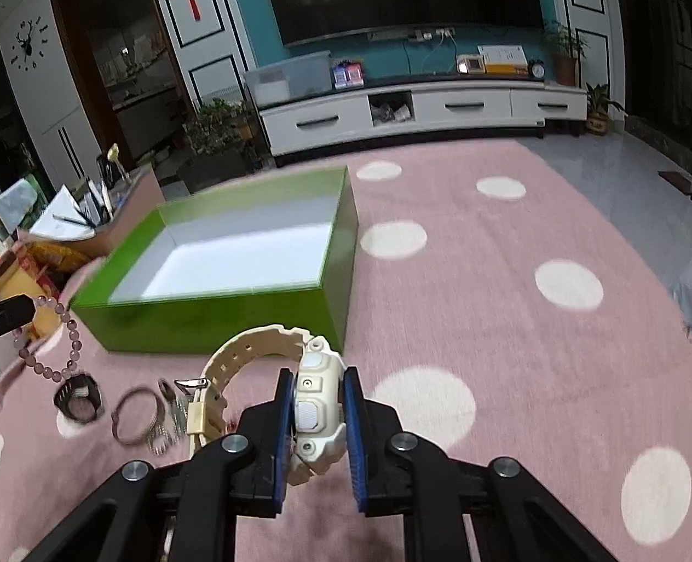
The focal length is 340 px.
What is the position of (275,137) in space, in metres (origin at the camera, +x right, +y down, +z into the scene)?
(-0.387, -0.817, 1.763)

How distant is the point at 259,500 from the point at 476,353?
211 mm

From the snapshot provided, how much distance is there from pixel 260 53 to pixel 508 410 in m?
2.202

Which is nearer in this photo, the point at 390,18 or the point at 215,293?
the point at 215,293

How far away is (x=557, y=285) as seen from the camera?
26.7cm

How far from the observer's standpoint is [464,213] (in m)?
0.381

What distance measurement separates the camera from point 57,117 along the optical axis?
5.693ft

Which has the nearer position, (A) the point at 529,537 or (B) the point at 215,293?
(A) the point at 529,537

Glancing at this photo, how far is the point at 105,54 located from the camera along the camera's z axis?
100.98 inches

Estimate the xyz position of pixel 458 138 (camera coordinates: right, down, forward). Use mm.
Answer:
(673, -838, 1790)

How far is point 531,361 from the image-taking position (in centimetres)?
21.7

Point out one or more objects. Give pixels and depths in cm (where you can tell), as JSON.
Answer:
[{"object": "silver bangle", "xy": [137, 419]}, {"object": "box", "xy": [227, 315], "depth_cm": 23.6}, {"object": "cream watch", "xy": [317, 403], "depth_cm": 9.8}, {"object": "black watch", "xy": [79, 400], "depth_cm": 22.1}]

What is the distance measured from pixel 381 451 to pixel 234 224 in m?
0.396

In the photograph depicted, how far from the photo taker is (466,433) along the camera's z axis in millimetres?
189

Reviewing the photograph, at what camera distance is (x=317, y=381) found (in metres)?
0.104

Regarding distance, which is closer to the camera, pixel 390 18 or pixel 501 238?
pixel 501 238

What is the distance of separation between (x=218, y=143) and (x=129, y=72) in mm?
2696

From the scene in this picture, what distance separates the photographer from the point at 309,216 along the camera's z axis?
0.405 metres
